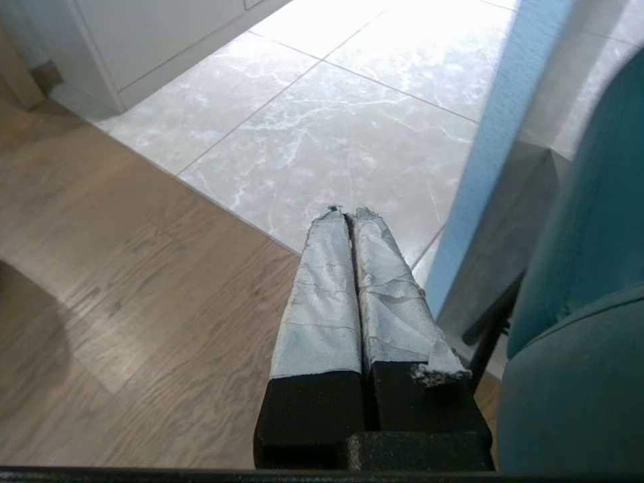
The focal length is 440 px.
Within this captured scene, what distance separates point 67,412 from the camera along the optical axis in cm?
79.1

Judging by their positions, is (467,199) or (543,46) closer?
(543,46)

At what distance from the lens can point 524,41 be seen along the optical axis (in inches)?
15.33

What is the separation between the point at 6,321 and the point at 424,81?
124.9 cm

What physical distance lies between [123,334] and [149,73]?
80.7cm

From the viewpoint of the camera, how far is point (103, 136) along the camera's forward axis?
3.997ft

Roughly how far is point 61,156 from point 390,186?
2.974 feet

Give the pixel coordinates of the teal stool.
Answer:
[637, 267]

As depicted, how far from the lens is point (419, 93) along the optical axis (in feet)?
4.180

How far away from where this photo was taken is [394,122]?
1.207m

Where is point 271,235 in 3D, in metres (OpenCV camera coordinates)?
(-0.116, -0.014, 0.995)

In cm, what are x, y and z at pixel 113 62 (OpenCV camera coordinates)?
(-57.0, -49.0, 117.0)

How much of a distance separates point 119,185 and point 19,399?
54.5cm

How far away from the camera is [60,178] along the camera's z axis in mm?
1132

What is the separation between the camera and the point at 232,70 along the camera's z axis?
137.0 centimetres

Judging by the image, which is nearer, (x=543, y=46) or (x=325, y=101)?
(x=543, y=46)

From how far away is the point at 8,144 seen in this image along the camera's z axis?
1.223m

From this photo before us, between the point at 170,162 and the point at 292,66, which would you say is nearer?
the point at 170,162
